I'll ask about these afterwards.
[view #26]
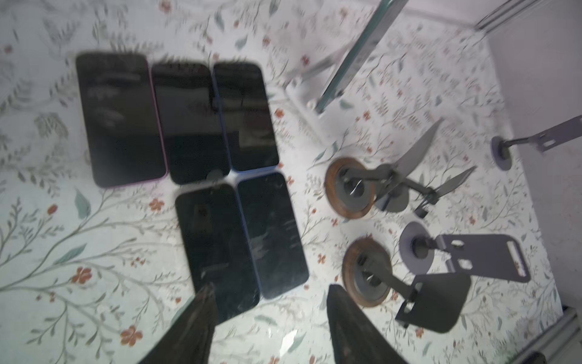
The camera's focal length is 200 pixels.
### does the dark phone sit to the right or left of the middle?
Left

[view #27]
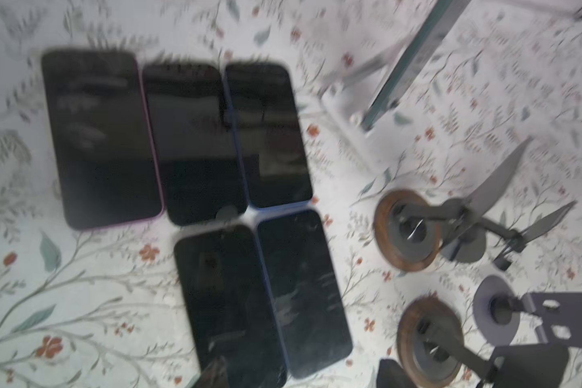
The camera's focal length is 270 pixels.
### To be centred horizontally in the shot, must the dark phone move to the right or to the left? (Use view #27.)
Right

